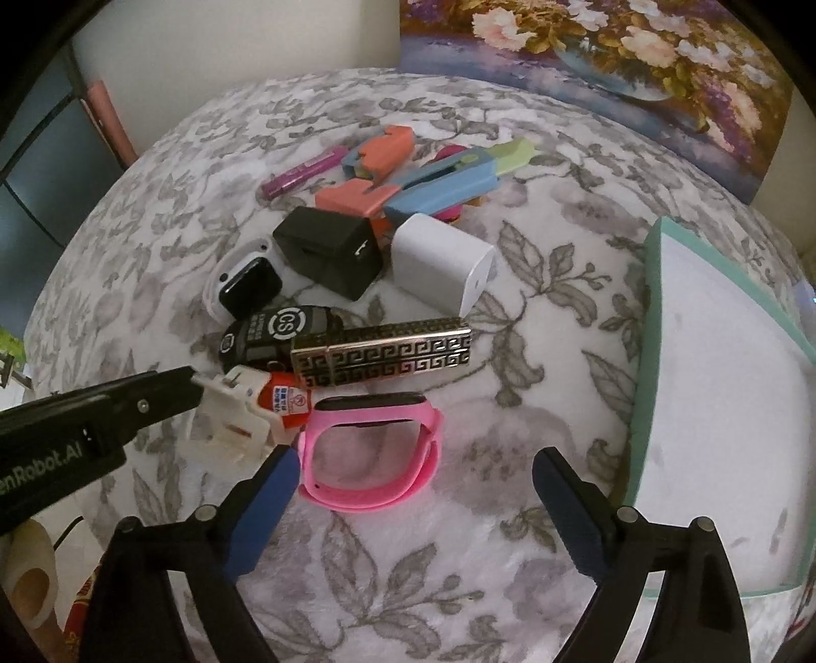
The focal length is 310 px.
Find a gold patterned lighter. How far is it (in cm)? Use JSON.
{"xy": [403, 348], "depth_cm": 13.3}
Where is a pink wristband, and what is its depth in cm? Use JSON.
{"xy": [344, 410], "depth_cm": 11.6}
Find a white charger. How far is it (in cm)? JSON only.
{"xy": [440, 263], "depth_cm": 13.3}
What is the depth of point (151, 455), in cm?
14.1
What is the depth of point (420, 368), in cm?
14.1
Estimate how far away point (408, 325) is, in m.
0.14
